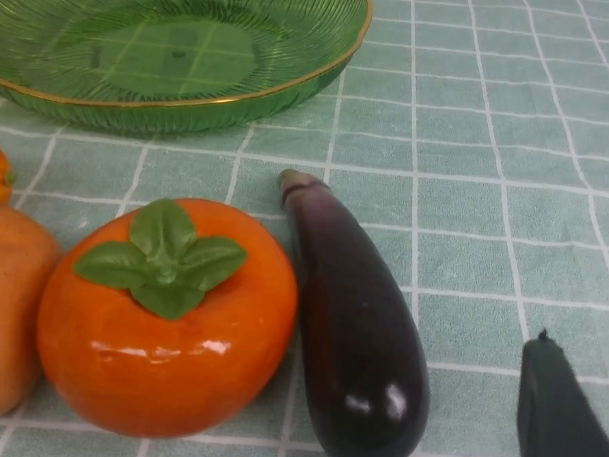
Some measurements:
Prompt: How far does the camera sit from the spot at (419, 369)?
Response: Roughly 7.6 in.

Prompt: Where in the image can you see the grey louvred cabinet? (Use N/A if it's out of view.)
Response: N/A

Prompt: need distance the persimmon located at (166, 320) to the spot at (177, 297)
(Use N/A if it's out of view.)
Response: Roughly 0.3 in.

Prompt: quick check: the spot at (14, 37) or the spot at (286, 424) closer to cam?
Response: The spot at (286, 424).

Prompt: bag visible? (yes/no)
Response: No.

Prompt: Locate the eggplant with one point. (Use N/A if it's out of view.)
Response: (350, 306)

